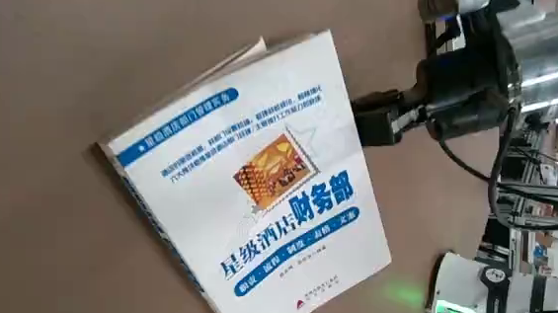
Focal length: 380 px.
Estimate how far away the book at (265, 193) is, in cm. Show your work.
Real span ≈ 16.8 cm
Edges: (175, 254), (356, 132)
Span in pixels = √((356 − 175)² + (254 − 132)²) = 218 px
Depth = focal length × real span ÷ span in pixels = 380 × 16.8 ÷ 218 = 29.3 cm
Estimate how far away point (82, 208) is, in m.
0.23
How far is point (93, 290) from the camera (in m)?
0.23
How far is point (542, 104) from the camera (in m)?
0.30
